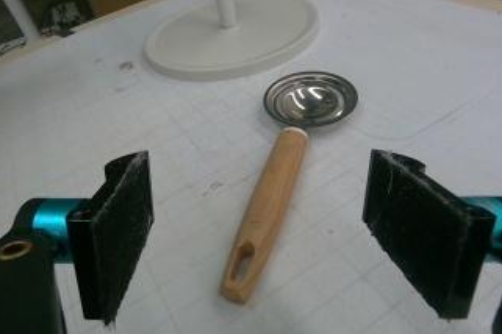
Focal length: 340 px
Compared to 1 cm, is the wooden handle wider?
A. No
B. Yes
B. Yes
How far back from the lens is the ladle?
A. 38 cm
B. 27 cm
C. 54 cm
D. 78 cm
B. 27 cm
